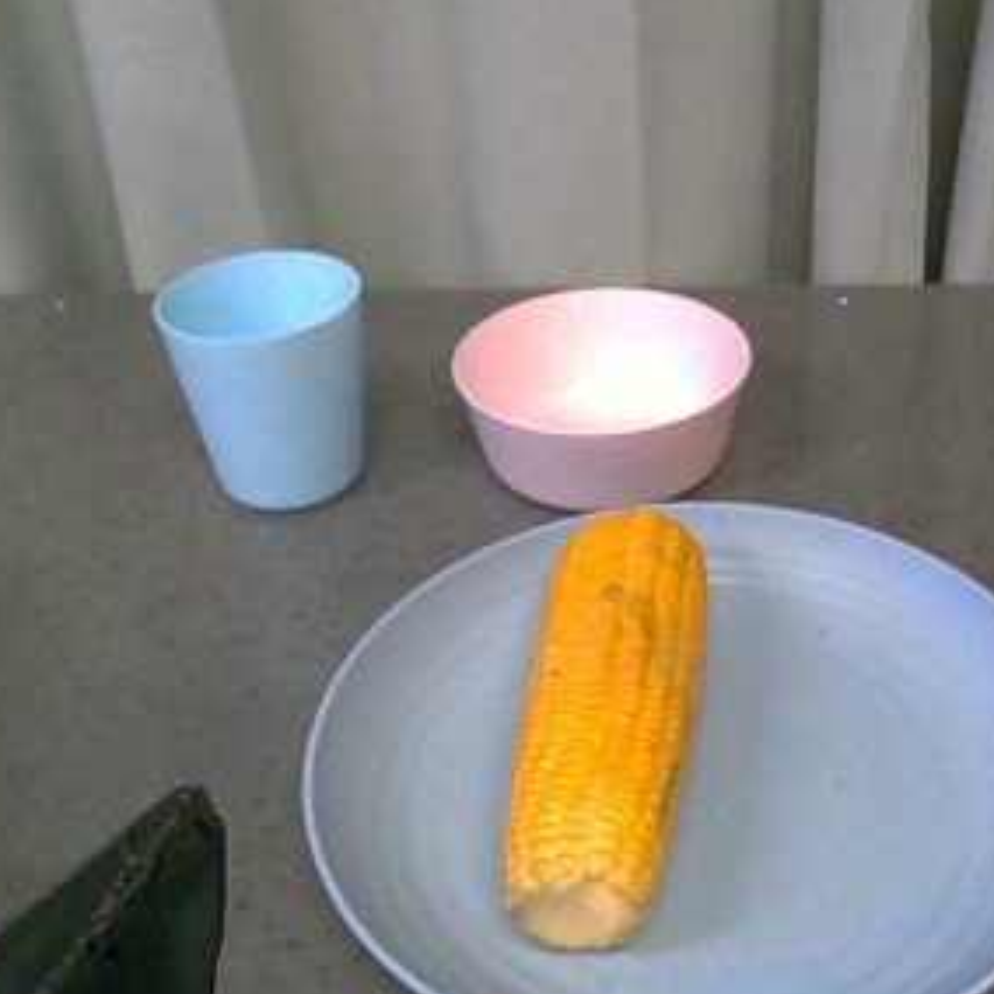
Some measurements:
- What does the cup near (239, 365) measure lengthwise?
- ~106 millimetres
